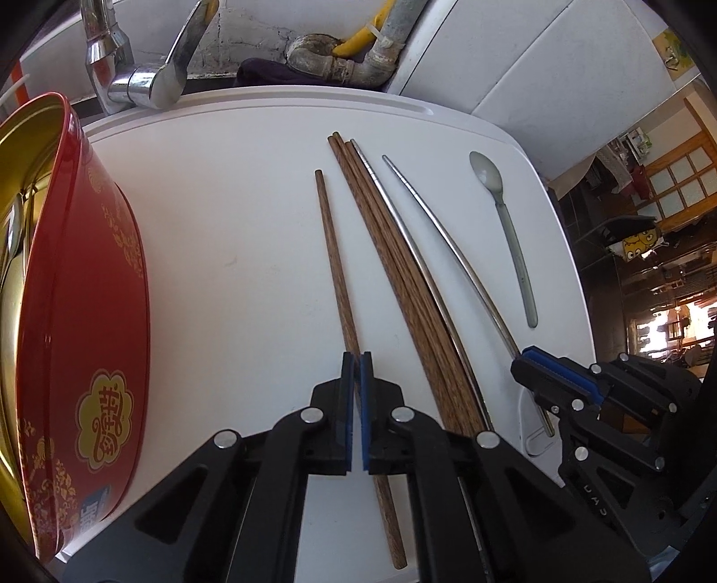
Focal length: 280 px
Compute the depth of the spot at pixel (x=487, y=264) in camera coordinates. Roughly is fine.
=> about 18 centimeters
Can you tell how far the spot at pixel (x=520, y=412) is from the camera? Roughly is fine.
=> about 15 centimeters
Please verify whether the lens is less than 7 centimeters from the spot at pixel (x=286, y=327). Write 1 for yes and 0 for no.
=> 0
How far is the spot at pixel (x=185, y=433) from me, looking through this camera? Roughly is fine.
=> about 10 centimeters
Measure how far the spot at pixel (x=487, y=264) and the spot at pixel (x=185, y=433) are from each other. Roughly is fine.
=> about 21 centimeters
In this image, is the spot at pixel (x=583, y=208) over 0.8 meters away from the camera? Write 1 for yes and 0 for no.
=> 1
